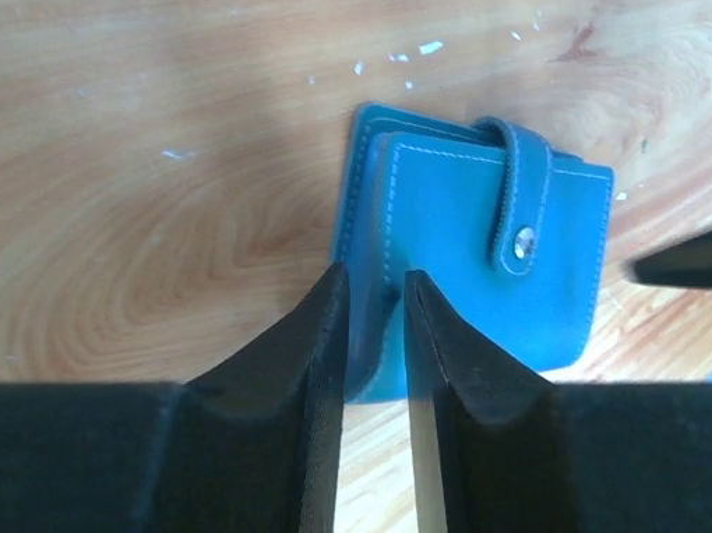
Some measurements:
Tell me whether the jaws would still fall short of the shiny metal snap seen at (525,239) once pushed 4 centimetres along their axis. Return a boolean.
False
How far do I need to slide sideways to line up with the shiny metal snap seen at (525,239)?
4.1 centimetres to the right
